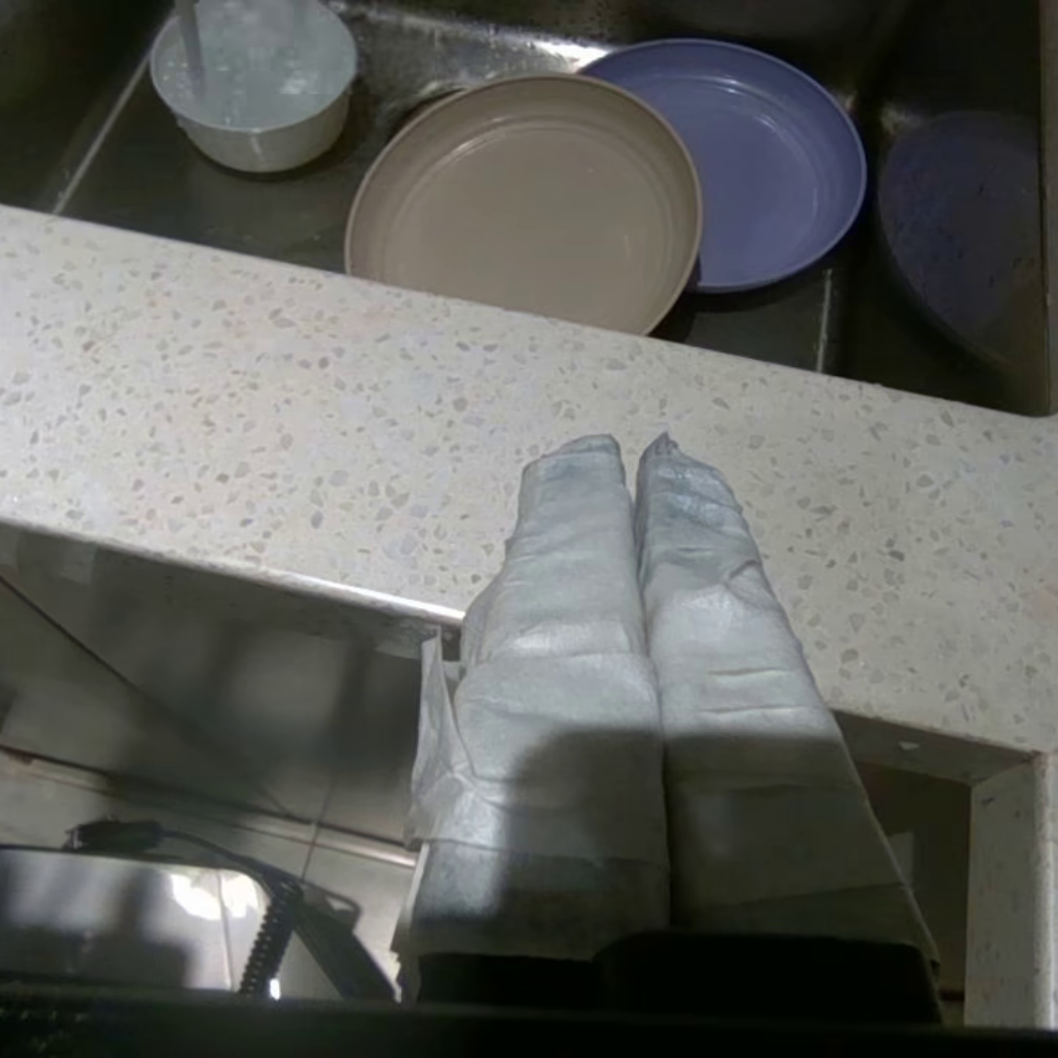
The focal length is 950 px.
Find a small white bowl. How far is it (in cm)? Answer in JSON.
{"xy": [265, 122], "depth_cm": 54.0}
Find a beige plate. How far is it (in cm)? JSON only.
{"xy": [525, 207], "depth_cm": 51.5}
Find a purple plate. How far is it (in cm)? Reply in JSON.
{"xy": [773, 144], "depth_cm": 56.0}
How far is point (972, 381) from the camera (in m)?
0.328
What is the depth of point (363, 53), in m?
0.609
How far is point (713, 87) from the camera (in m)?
0.579
